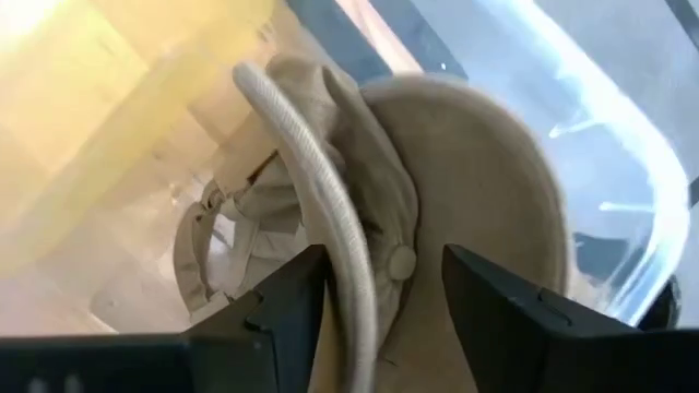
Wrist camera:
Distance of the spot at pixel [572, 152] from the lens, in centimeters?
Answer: 27.7 cm.
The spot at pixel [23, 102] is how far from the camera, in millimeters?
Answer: 215 mm.
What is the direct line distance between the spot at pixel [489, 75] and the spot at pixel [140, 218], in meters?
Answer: 0.265 m.
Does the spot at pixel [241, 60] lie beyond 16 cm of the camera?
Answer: Yes.
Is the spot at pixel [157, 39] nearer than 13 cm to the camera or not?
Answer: No.
